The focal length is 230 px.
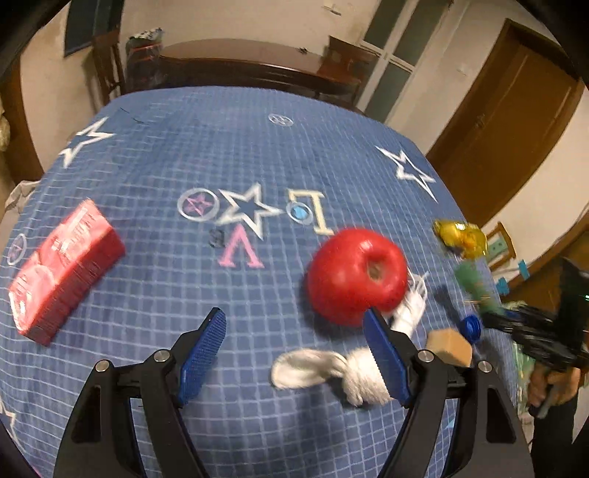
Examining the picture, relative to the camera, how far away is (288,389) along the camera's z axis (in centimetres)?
14.1

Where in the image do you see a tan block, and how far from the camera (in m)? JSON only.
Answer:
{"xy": [448, 348], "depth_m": 0.160}

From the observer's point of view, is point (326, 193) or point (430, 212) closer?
point (326, 193)

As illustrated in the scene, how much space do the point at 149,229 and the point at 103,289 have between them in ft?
0.23

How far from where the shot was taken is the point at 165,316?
143mm

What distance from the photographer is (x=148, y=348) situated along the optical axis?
12.6 centimetres

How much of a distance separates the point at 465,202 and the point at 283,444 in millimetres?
1975

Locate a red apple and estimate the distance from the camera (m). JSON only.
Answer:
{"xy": [355, 276], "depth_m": 0.139}

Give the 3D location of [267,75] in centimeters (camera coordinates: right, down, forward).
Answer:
(-9.5, -62.9, 63.0)

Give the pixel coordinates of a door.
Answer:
[507,121]

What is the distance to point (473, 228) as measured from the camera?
269mm

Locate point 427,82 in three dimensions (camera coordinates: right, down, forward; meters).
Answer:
(1.274, -1.611, 1.428)

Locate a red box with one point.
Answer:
(62, 268)

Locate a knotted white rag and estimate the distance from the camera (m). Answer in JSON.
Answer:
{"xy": [331, 371], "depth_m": 0.138}

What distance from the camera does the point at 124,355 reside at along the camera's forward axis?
116 millimetres

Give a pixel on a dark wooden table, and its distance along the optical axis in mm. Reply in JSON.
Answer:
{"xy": [239, 70], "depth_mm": 597}

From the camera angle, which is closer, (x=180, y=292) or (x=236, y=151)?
(x=180, y=292)

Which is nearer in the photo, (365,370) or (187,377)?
(187,377)

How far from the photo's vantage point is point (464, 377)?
60mm

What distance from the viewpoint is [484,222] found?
113.0 cm

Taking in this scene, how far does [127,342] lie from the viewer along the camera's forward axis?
122 mm

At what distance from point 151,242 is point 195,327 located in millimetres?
85

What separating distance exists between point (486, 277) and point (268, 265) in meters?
0.37
